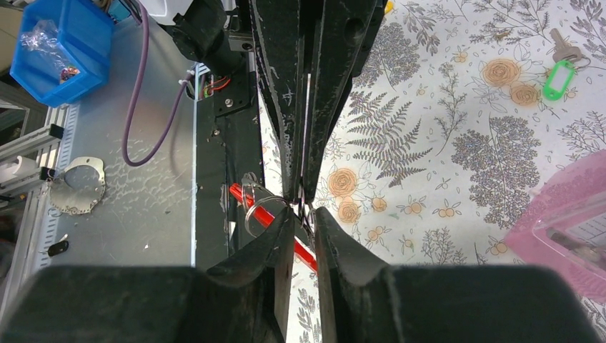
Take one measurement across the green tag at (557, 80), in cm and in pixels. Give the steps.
True size ≈ 5.1 cm
Opposite edges: (549, 99), (568, 60)
Apparent size = √((568 − 549)² + (99 − 60)²) = 43 px
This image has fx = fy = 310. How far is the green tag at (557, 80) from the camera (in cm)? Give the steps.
Distance from the camera = focal length × true size ÷ apparent size = 310 × 5.1 ÷ 43 = 36.8 cm
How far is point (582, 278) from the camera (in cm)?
26.0
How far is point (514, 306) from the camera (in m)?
0.031
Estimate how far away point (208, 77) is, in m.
0.574
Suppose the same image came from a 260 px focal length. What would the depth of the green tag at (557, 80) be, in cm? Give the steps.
Distance from the camera = focal length × true size ÷ apparent size = 260 × 5.1 ÷ 43 = 30.8 cm
